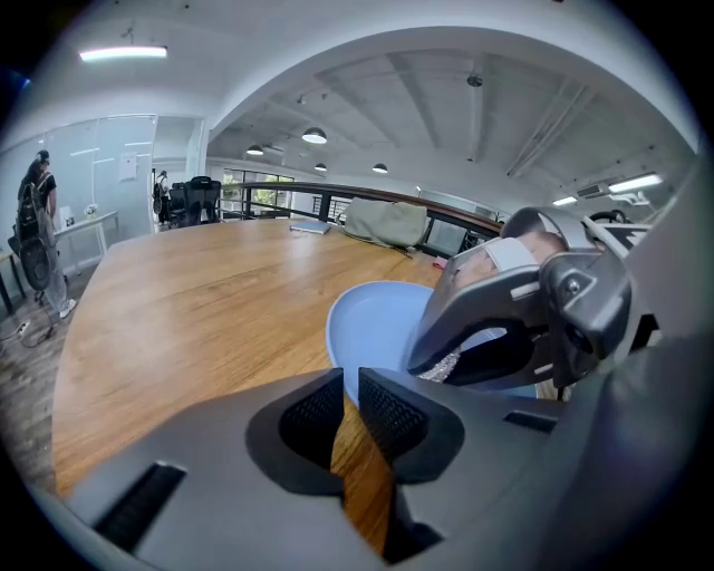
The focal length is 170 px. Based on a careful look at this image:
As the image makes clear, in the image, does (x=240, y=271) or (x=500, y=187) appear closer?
(x=240, y=271)

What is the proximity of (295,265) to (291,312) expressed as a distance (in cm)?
15.2

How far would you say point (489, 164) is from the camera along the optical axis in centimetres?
357.0

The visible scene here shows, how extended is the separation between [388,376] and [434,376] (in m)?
0.041

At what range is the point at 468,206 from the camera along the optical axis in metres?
4.625

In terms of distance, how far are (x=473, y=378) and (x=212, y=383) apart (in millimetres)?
204

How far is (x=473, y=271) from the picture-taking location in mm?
80

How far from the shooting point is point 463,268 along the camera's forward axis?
0.090m

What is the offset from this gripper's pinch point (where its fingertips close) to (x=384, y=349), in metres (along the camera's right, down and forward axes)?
(0.024, 0.017, 0.068)

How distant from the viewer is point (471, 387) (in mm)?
99

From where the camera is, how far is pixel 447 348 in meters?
0.096

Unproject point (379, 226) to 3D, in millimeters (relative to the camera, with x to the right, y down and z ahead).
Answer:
(97, -234, 636)

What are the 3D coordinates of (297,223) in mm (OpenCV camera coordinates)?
(-257, -279, 699)

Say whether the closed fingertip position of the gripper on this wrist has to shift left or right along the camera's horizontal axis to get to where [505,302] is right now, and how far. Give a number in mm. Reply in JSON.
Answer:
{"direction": "right", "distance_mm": 66}

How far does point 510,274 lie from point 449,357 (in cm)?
6.9

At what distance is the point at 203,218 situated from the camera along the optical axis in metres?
1.646

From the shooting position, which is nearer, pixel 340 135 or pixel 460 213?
pixel 460 213

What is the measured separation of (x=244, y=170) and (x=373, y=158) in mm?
4365

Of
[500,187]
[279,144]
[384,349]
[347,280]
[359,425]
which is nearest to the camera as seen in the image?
[359,425]

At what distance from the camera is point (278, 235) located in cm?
51.7

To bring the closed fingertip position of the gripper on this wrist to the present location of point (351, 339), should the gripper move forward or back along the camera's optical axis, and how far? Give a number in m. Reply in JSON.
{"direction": "forward", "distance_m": 0.069}

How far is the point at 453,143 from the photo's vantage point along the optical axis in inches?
134.85

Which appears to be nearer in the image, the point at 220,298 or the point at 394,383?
the point at 394,383

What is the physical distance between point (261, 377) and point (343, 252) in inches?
15.45

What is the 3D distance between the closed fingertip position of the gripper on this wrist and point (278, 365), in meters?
0.085

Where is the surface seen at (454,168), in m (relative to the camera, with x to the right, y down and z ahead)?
(3.084, -3.647, 4.130)

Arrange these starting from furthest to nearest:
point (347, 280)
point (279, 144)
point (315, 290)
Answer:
point (279, 144) → point (347, 280) → point (315, 290)
